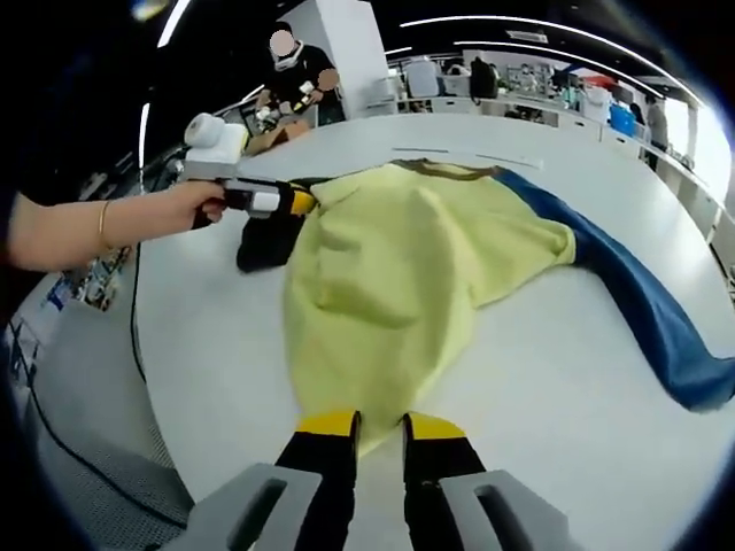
Camera-to-big white table at (551,389) range? I need it in metres. Tell me briefly. Depth: 0.102 m.
In this image, which is closer: pixel (501,222) or pixel (271,414)? Tell me briefly. That's pixel (271,414).
Estimate the distance that separates pixel (566,242) and pixel (538,325). I need it in metres. Tell me briefly. roughly 0.082 m
